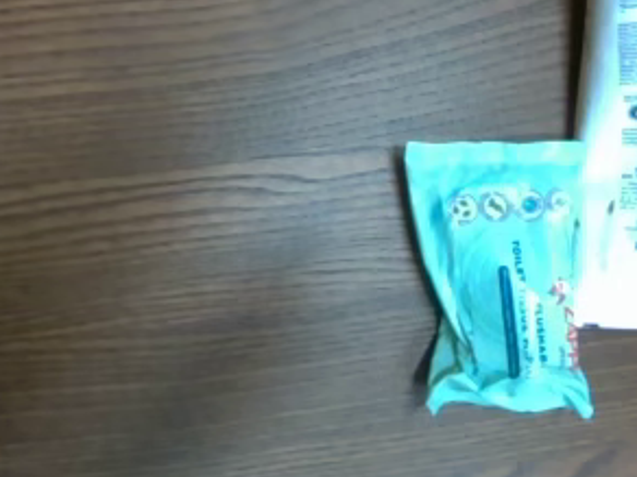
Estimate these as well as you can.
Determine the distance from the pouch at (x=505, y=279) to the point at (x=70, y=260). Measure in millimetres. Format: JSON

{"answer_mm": 197}

